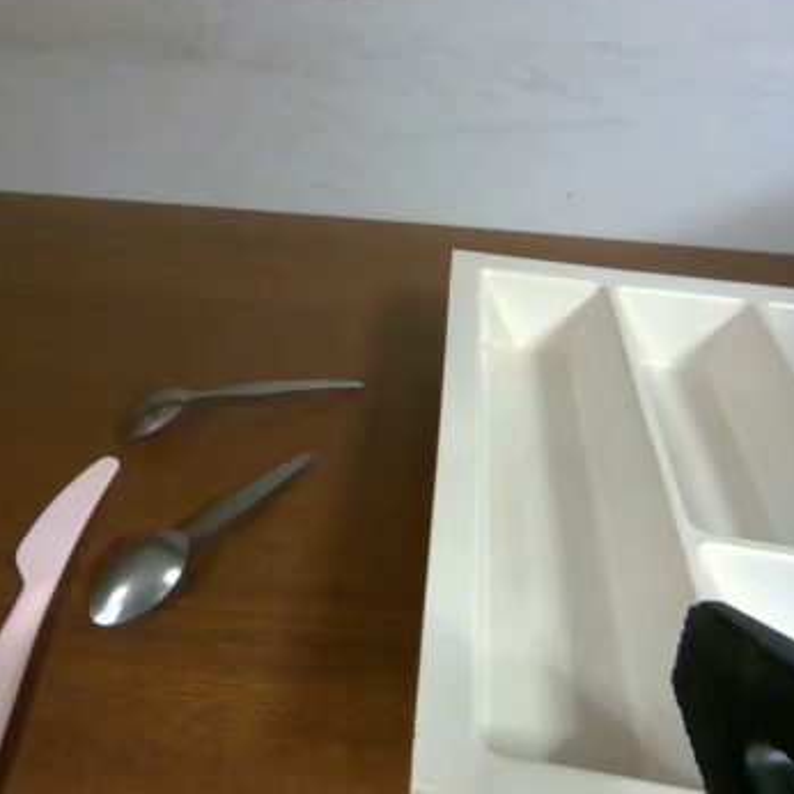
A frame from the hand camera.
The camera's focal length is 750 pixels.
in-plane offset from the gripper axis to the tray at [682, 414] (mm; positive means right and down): [197, 126]
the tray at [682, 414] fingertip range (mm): 376
